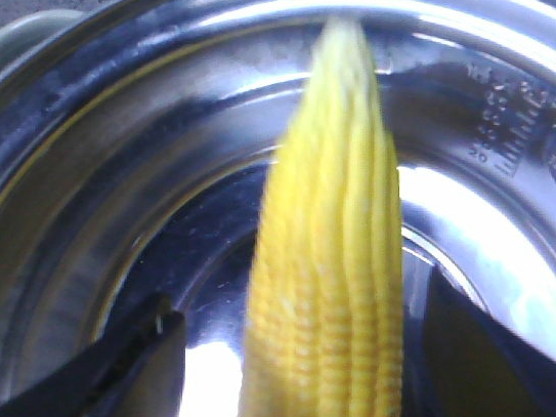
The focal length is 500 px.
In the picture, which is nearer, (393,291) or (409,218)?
(393,291)

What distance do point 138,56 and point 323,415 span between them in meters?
0.114

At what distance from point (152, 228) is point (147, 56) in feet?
0.220

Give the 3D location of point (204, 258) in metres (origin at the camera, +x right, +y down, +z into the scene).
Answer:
(-0.029, 0.020, 0.202)

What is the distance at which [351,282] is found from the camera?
11.8cm

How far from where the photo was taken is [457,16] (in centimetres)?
14.1

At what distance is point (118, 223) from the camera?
0.602ft

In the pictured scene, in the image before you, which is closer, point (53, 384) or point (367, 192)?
point (53, 384)

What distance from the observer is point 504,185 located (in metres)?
0.169

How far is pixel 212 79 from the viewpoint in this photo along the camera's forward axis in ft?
0.555

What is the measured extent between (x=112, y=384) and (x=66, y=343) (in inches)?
4.28

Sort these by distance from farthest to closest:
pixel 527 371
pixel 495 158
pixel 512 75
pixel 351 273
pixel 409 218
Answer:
pixel 409 218 > pixel 495 158 > pixel 512 75 > pixel 351 273 > pixel 527 371

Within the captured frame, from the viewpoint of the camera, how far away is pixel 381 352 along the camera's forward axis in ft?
0.389

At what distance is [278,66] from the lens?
16.7cm

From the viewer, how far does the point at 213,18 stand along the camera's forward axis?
0.154 meters

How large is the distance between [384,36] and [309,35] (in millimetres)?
23

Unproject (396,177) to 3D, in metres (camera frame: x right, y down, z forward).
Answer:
(0.031, -0.008, 0.132)

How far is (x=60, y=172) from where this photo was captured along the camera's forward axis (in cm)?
15.8

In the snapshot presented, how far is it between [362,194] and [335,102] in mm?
25

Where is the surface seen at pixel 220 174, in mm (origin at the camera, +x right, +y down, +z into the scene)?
(-23, -13, 198)

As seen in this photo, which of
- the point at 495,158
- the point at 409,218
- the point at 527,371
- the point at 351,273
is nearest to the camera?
the point at 527,371

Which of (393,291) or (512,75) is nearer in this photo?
(393,291)

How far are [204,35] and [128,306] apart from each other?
102 mm
